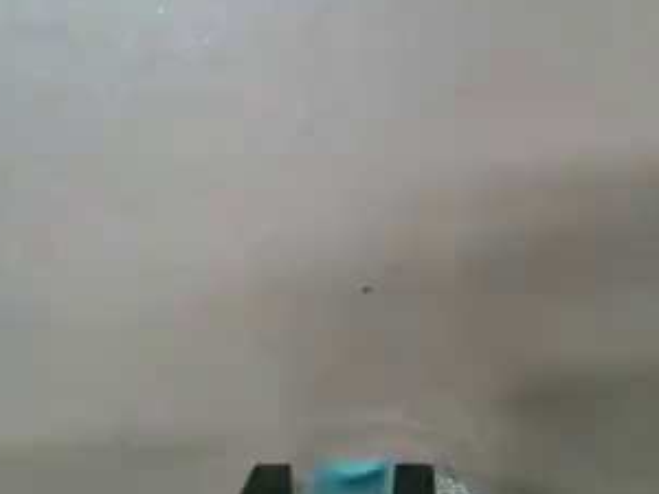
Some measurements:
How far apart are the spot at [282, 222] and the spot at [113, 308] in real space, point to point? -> around 5.9 cm
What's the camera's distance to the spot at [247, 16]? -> around 23.9 cm
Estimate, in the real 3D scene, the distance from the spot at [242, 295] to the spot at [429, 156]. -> around 6.9 cm
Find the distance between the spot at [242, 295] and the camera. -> around 25.5 cm
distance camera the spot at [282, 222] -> around 24.9 cm
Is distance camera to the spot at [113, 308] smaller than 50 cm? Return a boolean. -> true
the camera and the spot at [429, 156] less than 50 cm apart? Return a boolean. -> true
